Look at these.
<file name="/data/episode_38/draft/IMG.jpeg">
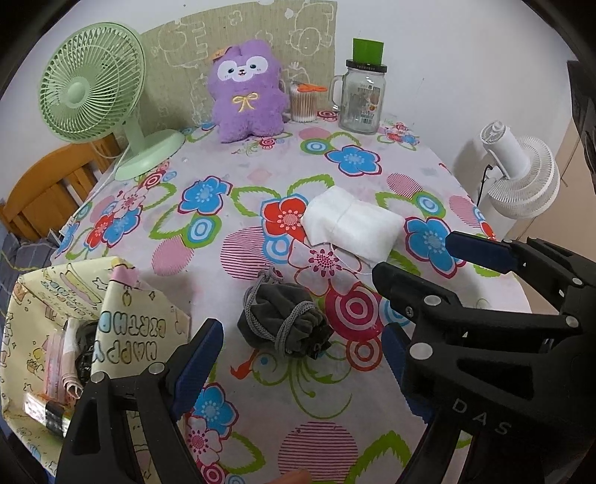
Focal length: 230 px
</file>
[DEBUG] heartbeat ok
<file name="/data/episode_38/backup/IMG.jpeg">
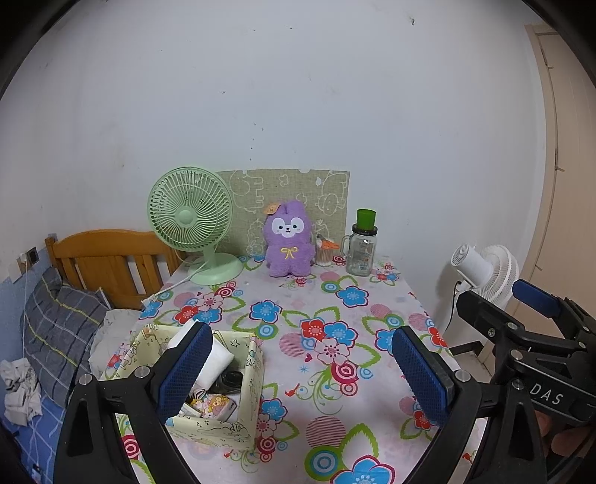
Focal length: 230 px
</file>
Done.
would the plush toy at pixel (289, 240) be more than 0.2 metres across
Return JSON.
{"answer": false}
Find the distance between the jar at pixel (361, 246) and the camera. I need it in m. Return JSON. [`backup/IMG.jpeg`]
{"answer_m": 0.618}
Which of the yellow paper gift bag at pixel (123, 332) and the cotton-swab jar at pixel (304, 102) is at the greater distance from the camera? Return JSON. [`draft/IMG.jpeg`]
{"answer": "cotton-swab jar"}
